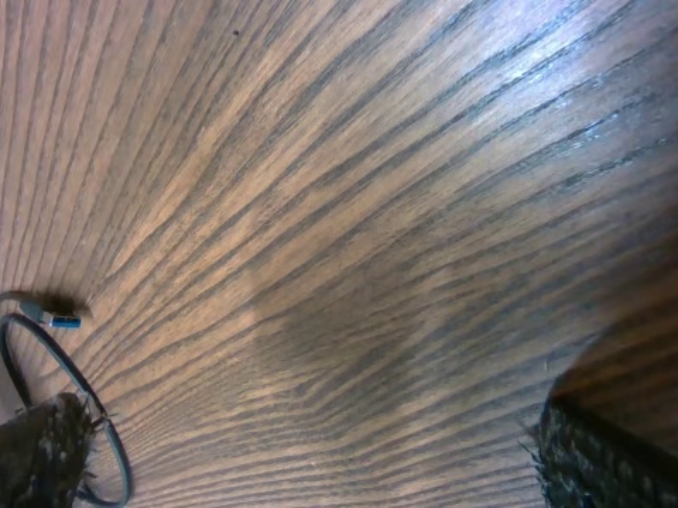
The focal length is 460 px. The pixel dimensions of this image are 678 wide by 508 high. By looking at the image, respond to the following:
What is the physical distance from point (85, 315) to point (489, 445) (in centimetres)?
17.6

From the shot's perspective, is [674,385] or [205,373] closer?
[674,385]

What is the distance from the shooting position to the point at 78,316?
20.5cm

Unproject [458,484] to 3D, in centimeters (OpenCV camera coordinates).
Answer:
(3.1, 6.0, 11.9)

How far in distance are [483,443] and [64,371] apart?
0.732ft

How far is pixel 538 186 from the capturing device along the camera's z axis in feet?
0.272

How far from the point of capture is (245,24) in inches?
4.03

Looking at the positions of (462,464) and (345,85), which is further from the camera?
(462,464)

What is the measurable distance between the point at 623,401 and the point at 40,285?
0.236 m

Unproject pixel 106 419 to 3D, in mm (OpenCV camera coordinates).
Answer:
(-120, 85, 230)

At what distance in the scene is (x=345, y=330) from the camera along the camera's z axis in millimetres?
120

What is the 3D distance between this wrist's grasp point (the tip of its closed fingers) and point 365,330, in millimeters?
28

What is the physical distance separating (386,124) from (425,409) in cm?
7.0

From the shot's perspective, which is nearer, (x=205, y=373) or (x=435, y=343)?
(x=435, y=343)

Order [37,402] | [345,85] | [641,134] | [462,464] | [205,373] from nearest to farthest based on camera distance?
[641,134]
[345,85]
[462,464]
[205,373]
[37,402]

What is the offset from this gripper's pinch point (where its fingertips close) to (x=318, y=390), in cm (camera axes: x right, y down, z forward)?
(-0.2, 0.6, 4.0)

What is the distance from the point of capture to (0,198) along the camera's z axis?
0.672ft

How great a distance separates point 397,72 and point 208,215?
0.230 ft

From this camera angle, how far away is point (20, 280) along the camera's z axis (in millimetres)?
226

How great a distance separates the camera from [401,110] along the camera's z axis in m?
0.091

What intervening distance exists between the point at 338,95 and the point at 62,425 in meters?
0.084

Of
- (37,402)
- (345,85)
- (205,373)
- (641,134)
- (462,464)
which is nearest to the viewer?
(641,134)

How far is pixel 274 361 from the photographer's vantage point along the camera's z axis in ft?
0.460

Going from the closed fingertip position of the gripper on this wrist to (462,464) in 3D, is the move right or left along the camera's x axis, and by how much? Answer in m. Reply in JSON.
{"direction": "right", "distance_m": 0.035}

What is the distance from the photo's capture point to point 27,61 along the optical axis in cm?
15.3

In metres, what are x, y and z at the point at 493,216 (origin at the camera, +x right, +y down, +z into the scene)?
(0.030, -0.007, 0.089)

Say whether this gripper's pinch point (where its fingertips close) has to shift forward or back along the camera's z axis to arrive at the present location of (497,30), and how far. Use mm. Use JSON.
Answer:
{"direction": "back", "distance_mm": 18}
